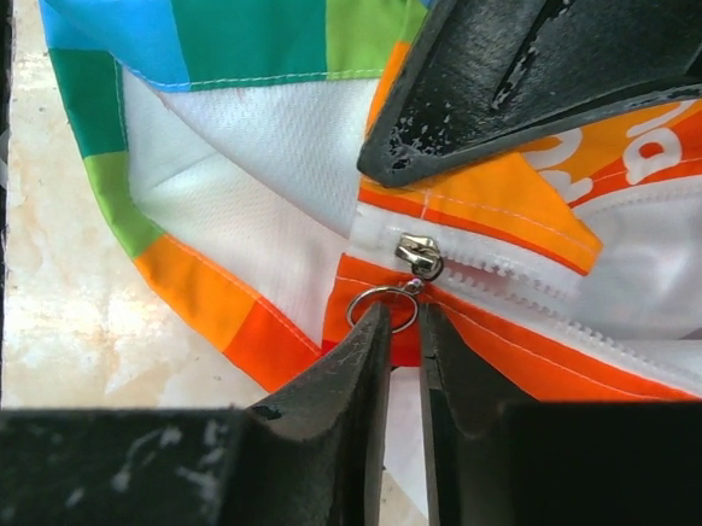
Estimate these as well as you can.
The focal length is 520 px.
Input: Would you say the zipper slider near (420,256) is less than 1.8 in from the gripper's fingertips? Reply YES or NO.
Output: YES.
